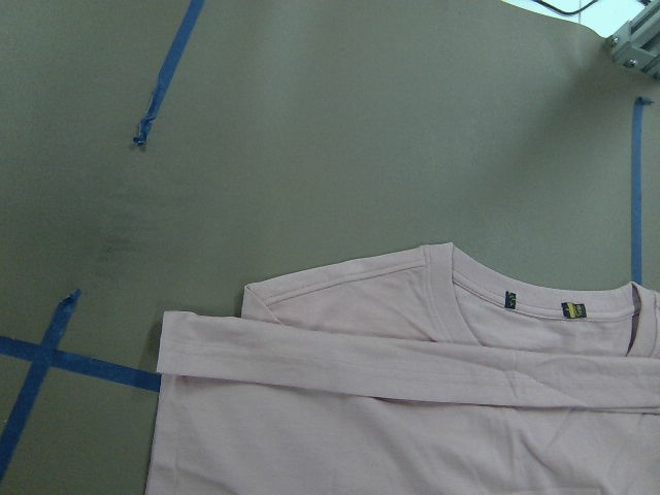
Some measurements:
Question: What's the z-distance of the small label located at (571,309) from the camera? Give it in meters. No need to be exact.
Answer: 0.36 meters

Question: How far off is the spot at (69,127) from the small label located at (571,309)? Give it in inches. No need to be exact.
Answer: 15 inches

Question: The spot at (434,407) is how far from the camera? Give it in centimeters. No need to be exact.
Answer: 32 centimeters

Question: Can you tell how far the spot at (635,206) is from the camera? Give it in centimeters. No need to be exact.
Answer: 41 centimeters

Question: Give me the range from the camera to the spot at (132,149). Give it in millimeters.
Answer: 329 millimeters

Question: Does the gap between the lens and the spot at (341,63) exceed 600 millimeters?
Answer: nope

